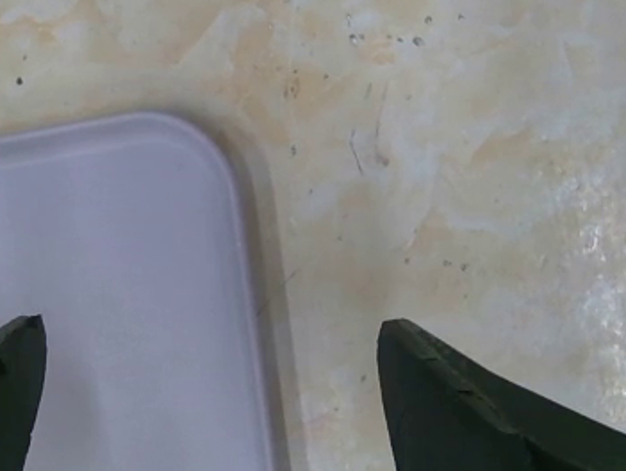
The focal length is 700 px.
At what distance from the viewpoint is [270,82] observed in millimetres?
243

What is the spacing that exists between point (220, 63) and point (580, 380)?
0.522 feet

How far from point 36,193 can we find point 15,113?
0.033 metres

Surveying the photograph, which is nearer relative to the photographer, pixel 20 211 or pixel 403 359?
pixel 403 359

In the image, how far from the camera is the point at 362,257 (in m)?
0.240

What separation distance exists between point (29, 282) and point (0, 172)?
0.044 m

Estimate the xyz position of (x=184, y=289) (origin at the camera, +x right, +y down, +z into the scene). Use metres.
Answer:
(-0.046, 0.019, 0.247)

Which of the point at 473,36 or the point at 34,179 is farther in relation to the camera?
the point at 34,179

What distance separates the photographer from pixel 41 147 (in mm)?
252

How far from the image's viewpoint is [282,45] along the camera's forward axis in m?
0.242

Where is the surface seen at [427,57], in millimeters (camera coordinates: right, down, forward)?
(37, -58, 236)

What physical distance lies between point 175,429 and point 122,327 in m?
0.042

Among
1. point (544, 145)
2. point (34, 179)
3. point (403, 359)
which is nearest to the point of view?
point (403, 359)

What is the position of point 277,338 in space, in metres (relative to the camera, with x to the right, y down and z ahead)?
(-0.013, 0.036, 0.245)

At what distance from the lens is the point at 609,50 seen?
0.228 meters

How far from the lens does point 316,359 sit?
243 mm

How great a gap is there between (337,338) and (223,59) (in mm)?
105

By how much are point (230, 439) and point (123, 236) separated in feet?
0.271

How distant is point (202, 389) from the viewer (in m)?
0.247

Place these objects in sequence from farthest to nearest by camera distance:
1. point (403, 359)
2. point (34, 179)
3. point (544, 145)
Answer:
point (34, 179) > point (544, 145) > point (403, 359)

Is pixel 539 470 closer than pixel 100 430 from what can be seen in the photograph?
Yes

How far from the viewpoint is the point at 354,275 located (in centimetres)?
24.1

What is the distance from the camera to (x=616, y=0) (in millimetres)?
227
